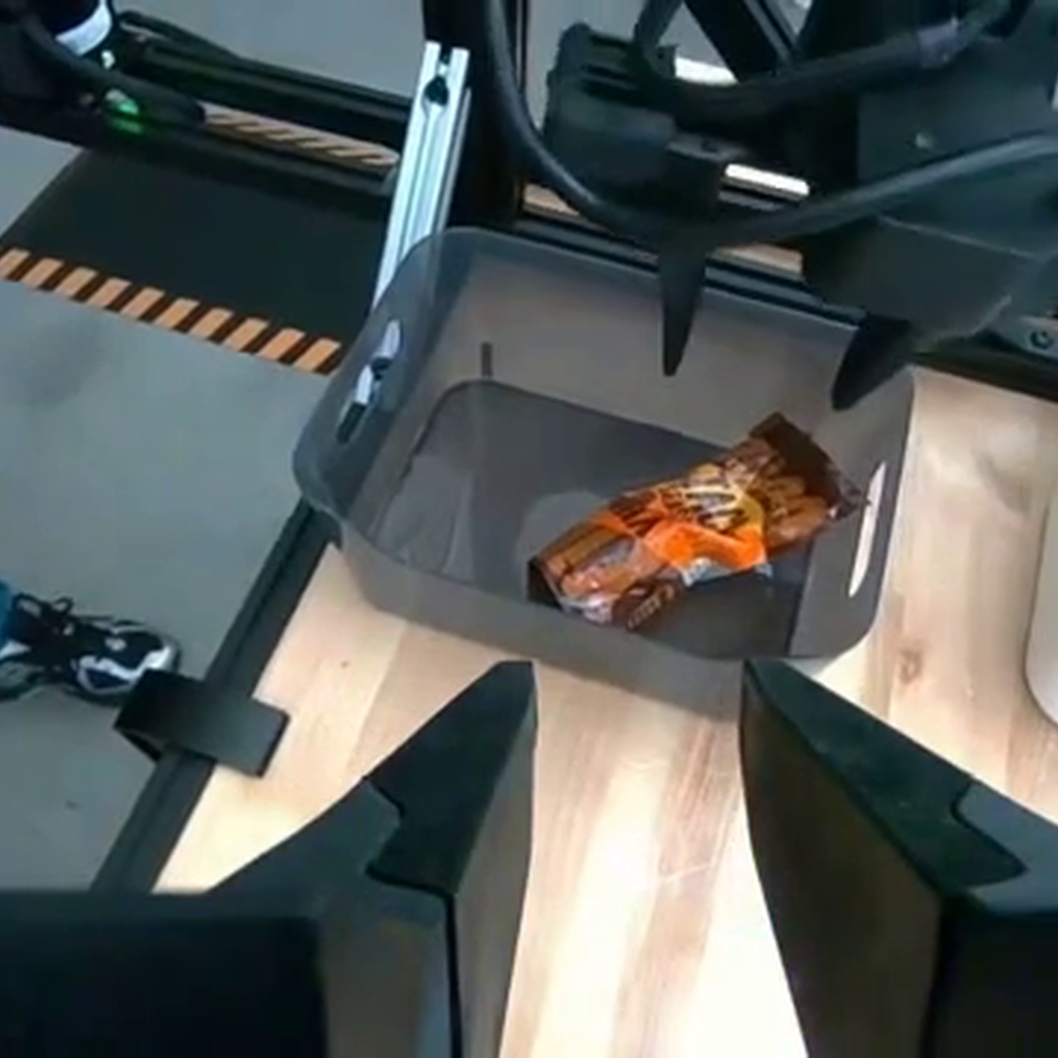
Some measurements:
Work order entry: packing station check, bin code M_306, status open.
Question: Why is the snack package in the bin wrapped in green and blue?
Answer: It's actually orange and brown.

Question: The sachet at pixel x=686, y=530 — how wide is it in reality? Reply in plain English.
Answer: That'd be about 41mm.

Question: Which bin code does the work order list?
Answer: M_306

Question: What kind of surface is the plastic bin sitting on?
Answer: It sits on a light wooden tabletop.

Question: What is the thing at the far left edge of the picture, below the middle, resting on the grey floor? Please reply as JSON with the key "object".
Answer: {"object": "shoe"}

